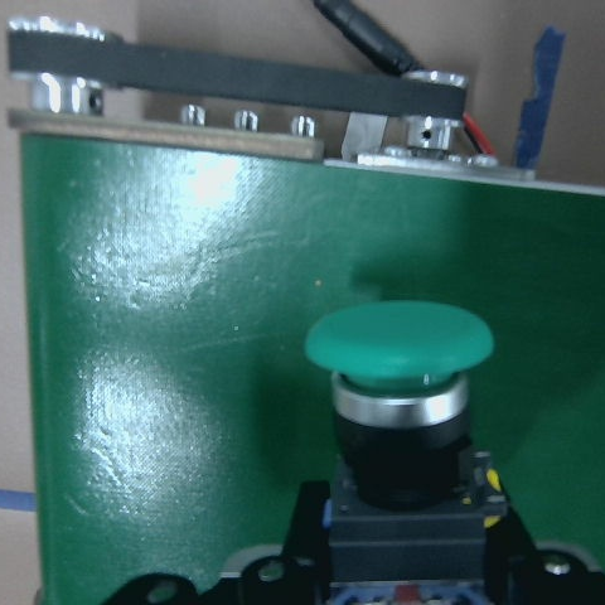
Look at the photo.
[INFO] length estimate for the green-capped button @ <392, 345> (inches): 1.7
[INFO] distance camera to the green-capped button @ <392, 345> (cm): 12.7
